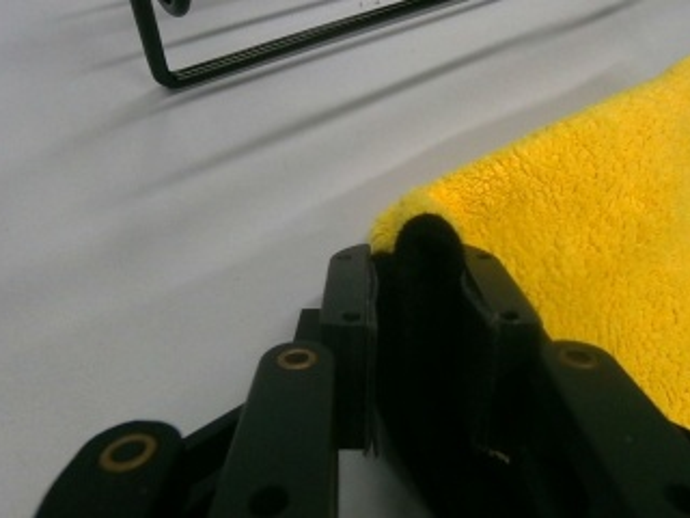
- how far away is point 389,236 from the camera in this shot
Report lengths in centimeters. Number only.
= 9.9
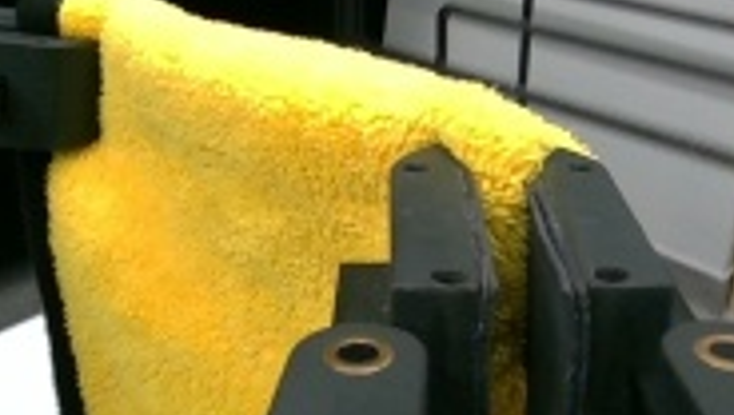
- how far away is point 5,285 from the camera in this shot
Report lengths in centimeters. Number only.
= 178.5
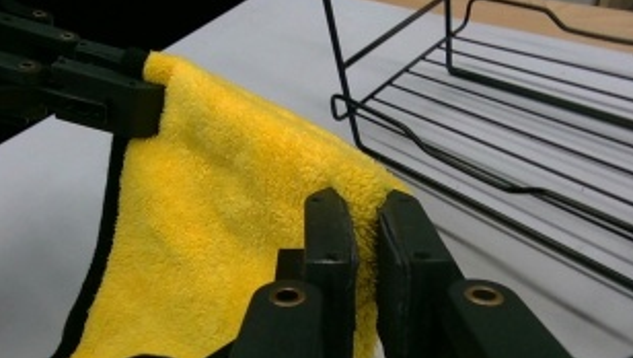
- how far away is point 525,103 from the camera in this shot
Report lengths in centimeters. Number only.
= 30.9
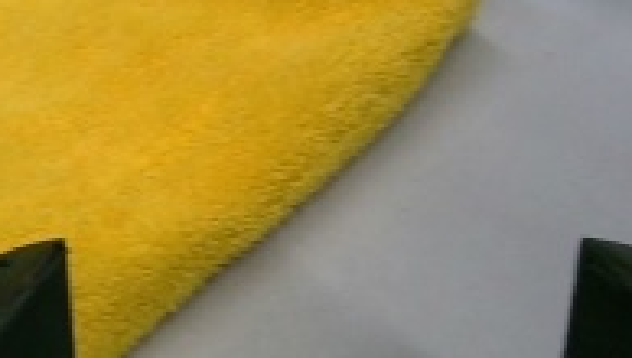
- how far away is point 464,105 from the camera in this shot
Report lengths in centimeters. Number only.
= 18.1
